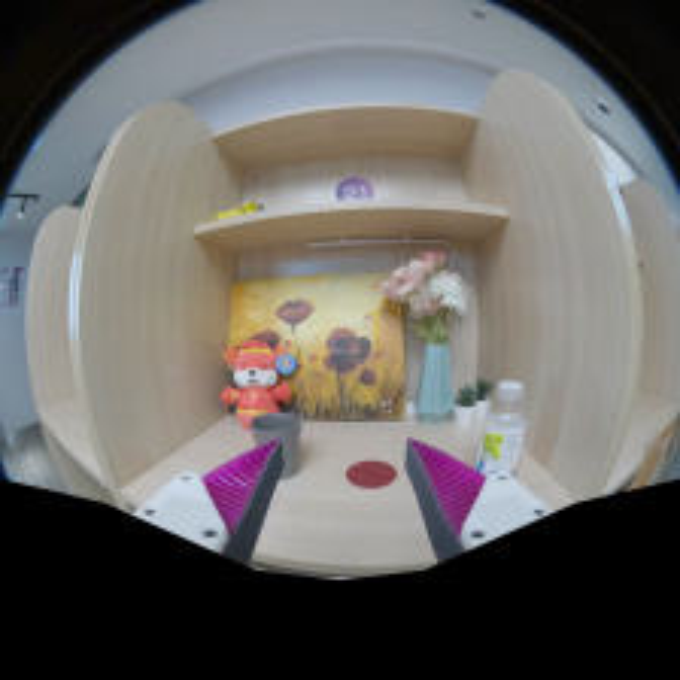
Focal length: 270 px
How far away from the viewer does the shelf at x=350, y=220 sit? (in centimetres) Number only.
57.3

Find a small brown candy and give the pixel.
small brown candy not found

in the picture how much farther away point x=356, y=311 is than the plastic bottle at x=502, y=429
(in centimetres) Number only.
41.4

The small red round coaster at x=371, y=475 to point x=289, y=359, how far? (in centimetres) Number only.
36.2

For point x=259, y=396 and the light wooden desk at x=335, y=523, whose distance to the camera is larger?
point x=259, y=396

